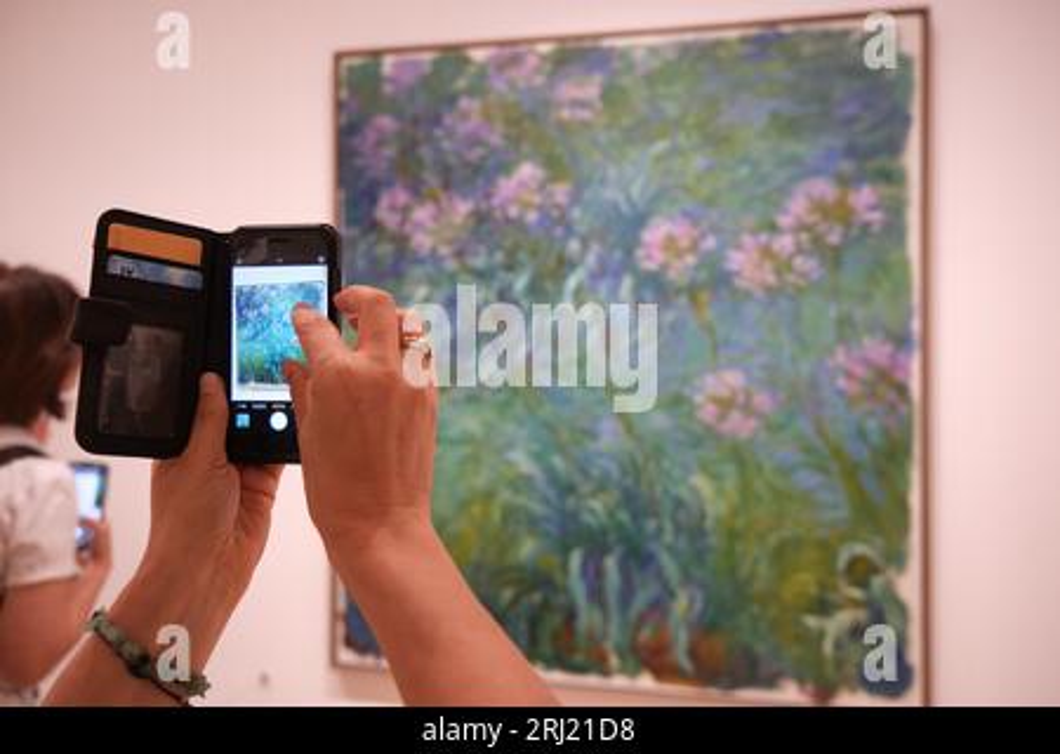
What's the camera's distance to the black wallet phone case in centimeters? Answer: 88.6 centimetres
In the actual world, the smartphone seen at (272, 331) is how far from the spot at pixel (229, 536) in centimeters? Answer: 12.3 centimetres
Figure out whether the spot at pixel (229, 536) or the spot at pixel (420, 616) is nearer the camera. Answer: the spot at pixel (420, 616)
